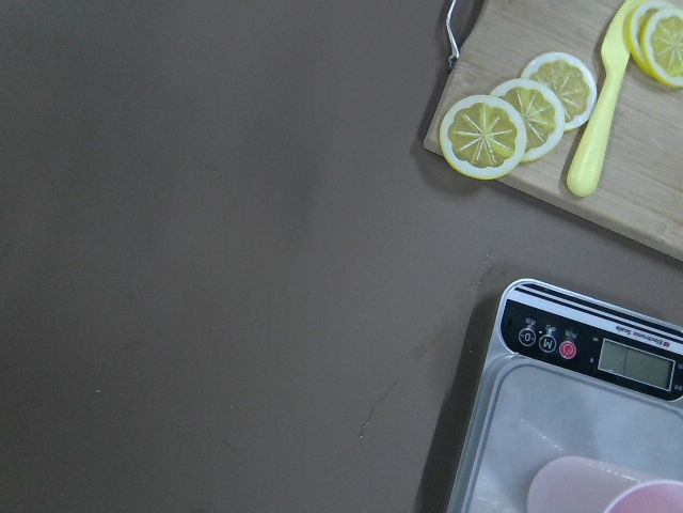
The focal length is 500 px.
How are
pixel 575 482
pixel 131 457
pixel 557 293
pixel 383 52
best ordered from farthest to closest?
pixel 383 52 → pixel 557 293 → pixel 131 457 → pixel 575 482

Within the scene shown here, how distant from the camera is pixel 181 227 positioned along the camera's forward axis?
0.330 meters

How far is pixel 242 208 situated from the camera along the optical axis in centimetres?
33.5

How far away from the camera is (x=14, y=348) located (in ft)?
1.019

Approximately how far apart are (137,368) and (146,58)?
209mm

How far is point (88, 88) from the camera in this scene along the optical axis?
0.335m

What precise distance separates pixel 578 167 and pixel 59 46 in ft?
1.202

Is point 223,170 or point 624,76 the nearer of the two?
point 223,170

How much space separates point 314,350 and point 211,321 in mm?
70

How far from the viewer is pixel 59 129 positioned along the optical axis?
33.0 centimetres

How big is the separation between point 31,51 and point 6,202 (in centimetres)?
10.4

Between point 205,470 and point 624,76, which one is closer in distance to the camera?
point 205,470

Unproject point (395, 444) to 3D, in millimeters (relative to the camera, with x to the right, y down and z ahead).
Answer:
(35, 121, 327)

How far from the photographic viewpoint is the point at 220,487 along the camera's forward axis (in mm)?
313

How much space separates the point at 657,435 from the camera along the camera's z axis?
314 millimetres

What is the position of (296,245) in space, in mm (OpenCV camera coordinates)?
(-31, -10, 336)

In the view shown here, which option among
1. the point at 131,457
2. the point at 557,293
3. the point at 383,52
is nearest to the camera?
the point at 131,457

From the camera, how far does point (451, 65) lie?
0.354 meters

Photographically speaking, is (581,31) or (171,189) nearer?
(171,189)

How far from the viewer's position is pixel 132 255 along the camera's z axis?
32.5 centimetres

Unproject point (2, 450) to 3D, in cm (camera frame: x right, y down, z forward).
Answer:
(-20.9, 11.7, 30.3)

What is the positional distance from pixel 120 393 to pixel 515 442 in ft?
0.811

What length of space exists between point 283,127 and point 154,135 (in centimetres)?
8.7
